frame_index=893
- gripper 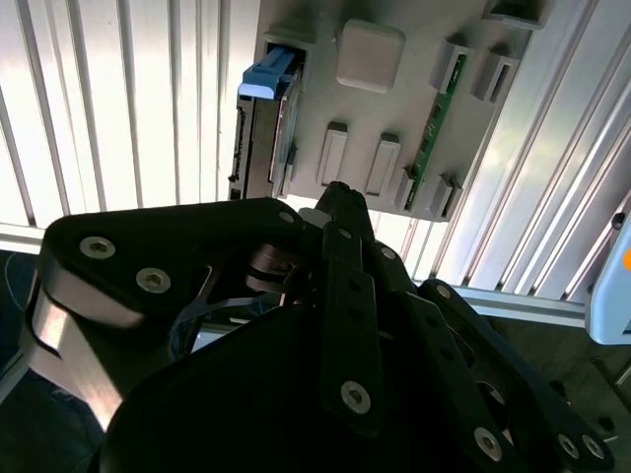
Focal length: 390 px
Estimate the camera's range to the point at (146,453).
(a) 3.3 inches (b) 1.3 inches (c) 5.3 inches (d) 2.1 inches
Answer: d
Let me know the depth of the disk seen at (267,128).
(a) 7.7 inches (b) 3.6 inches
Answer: a
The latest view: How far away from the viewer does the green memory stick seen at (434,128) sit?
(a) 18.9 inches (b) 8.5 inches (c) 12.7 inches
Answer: c
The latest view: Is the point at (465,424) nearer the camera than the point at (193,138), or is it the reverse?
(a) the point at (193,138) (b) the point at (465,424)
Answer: b
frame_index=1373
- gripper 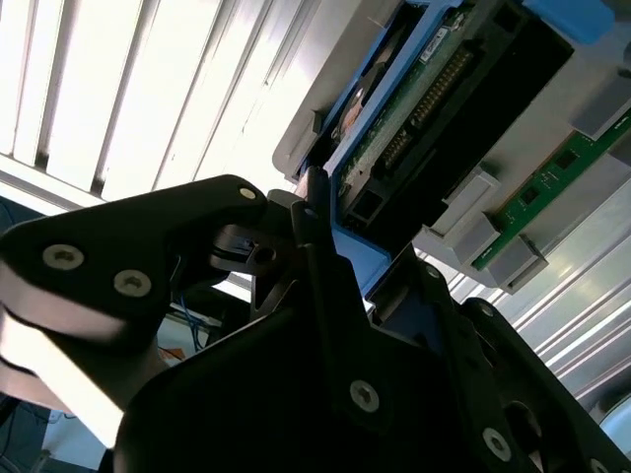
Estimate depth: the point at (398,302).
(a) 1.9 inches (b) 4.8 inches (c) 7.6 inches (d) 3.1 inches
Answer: b
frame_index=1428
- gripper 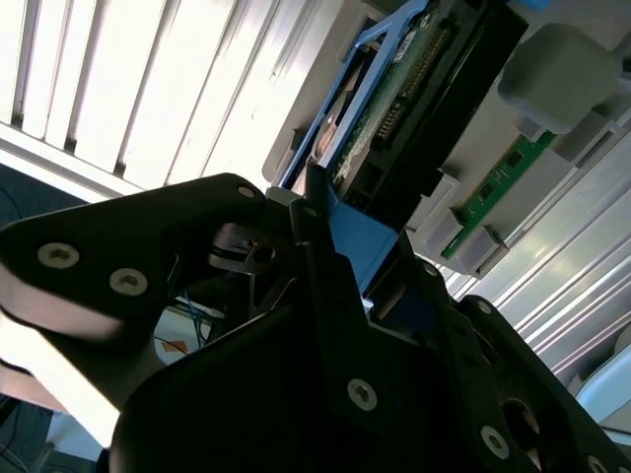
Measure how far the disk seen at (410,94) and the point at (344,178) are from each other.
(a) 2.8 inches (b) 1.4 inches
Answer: b
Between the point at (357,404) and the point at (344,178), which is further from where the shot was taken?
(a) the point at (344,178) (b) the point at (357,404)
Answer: a
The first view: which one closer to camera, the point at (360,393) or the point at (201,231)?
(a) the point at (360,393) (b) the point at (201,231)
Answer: a
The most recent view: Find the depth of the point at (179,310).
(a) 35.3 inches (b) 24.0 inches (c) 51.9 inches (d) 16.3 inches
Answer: c
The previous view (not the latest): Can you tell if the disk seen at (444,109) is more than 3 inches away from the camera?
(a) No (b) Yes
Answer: b
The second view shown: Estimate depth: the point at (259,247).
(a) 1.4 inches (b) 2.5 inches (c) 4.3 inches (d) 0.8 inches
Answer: c
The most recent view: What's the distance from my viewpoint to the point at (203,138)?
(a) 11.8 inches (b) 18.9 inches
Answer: a
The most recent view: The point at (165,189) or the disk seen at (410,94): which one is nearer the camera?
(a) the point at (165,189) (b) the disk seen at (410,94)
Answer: a
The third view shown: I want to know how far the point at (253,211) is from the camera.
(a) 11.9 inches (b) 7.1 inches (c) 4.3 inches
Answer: c
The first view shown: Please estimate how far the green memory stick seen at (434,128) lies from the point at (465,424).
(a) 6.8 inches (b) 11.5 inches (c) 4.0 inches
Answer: b
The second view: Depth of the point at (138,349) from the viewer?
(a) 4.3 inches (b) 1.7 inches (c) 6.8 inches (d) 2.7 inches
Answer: d
